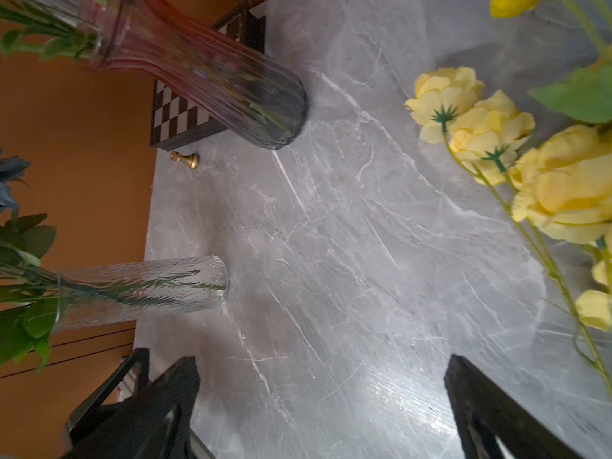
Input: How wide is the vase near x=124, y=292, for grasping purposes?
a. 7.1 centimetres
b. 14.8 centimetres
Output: a. 7.1 centimetres
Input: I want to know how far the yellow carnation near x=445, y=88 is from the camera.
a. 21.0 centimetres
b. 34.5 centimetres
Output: a. 21.0 centimetres
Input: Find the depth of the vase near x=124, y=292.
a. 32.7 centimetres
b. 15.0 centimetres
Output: a. 32.7 centimetres
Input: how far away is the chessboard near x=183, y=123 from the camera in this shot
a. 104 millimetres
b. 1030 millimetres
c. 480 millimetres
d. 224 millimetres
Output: c. 480 millimetres
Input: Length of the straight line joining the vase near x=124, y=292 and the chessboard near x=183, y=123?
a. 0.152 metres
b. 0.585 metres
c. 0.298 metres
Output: c. 0.298 metres
